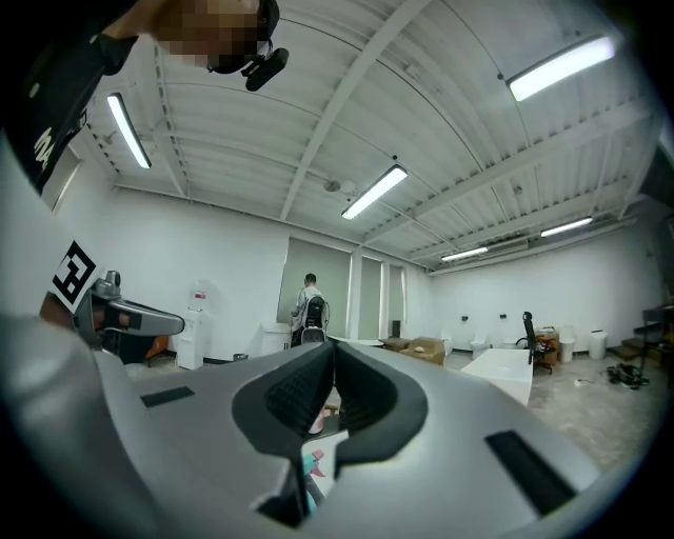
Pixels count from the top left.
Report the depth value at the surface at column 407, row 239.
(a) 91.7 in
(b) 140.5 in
b
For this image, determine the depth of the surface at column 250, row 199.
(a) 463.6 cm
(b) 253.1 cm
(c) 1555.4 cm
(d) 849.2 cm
b
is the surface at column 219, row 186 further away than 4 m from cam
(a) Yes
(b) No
b
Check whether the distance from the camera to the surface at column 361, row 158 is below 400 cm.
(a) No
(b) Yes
b
